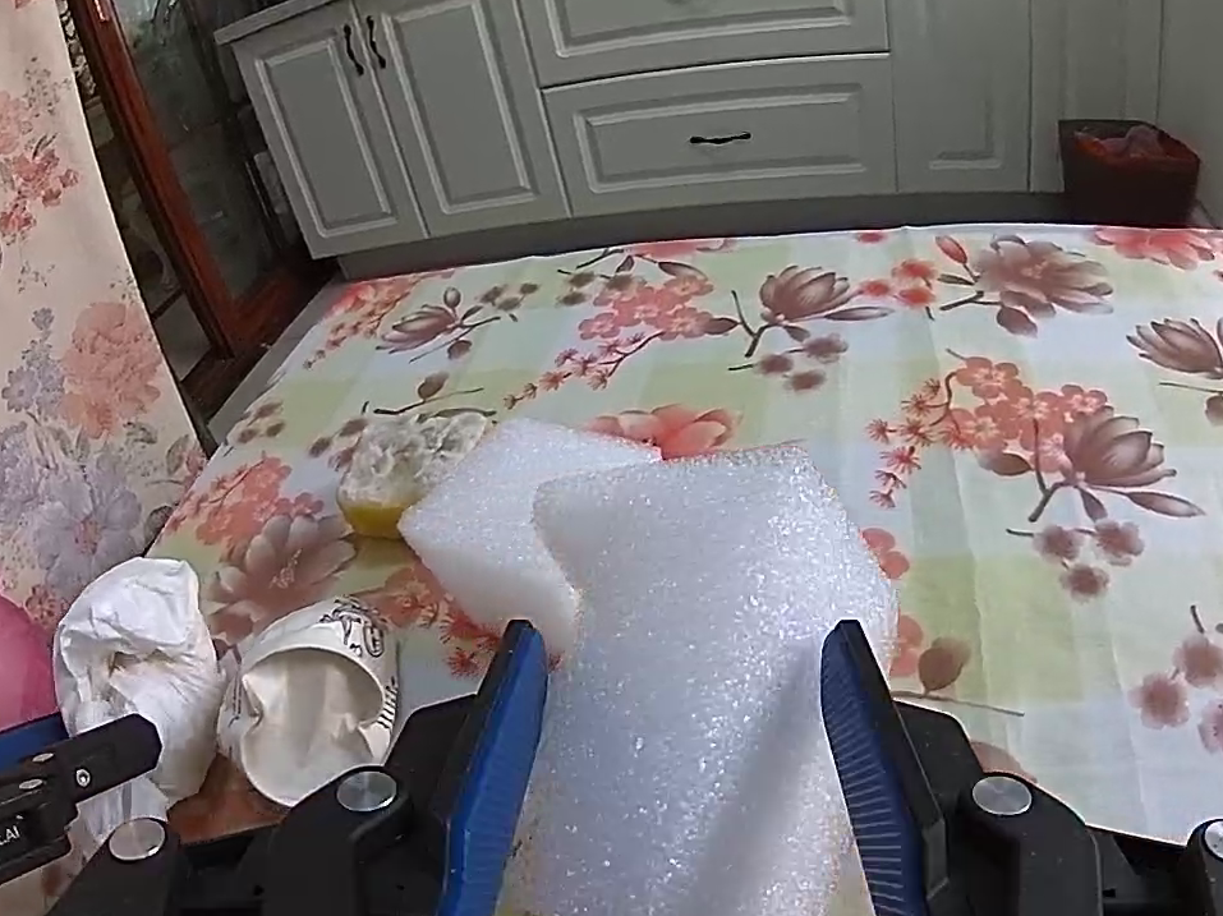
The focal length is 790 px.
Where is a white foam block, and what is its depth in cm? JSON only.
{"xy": [473, 526], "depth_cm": 23.2}
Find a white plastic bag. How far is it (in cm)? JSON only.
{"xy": [133, 648], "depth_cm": 20.4}
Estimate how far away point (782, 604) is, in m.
0.113
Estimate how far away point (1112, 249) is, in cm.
37.9
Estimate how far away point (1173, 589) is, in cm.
22.3
